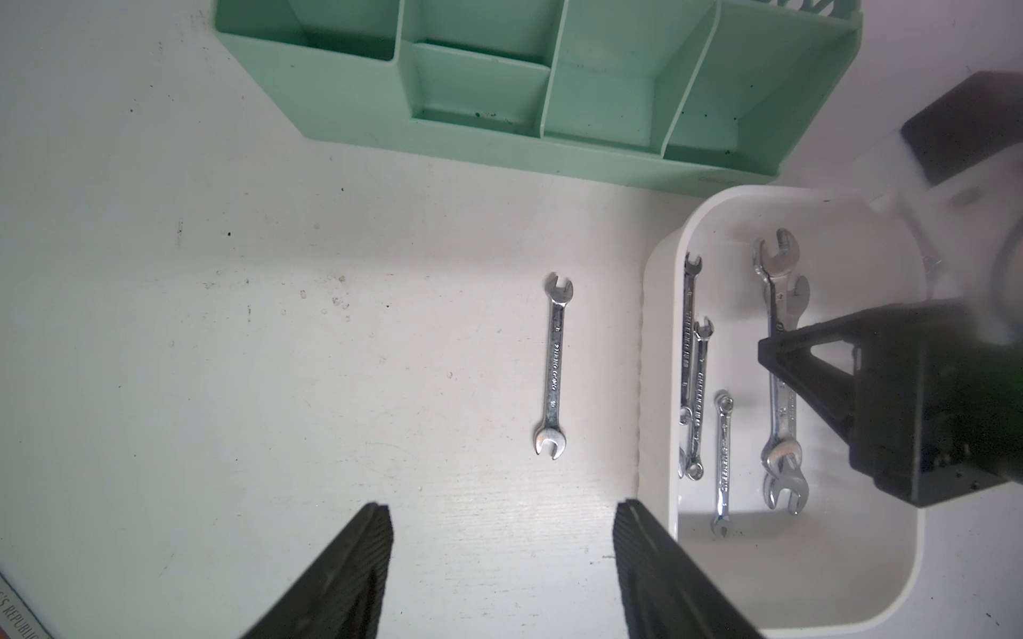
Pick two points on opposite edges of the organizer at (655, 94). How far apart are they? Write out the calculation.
True size ≈ 32.8 cm
Opposite edges: (270, 97), (826, 97)
Size in pixels = 826 - 270 = 556 px
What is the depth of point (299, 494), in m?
0.244
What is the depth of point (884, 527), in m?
0.234
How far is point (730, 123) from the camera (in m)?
0.280
